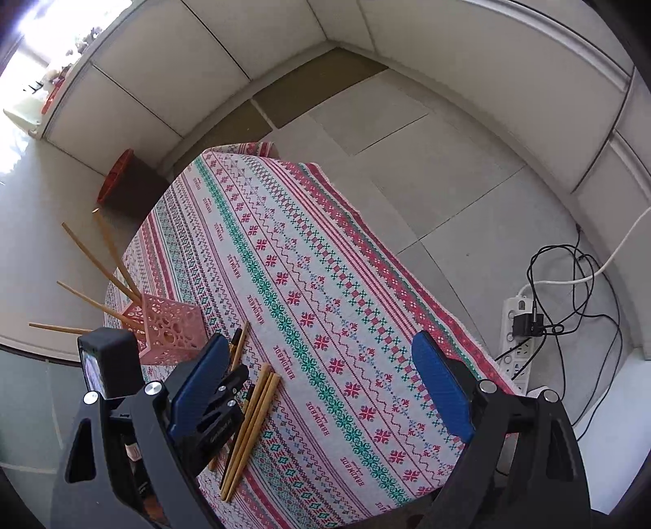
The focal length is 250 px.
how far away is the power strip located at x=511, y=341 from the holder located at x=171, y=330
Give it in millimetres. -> My estimate is 535 millimetres.
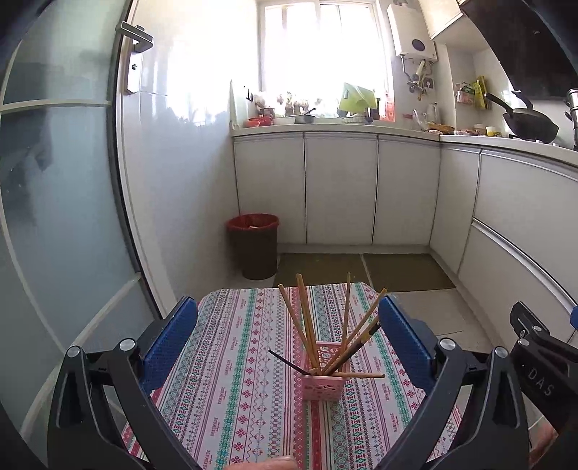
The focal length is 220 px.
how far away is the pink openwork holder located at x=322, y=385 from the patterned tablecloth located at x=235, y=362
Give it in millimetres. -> My estimate is 207 millimetres.
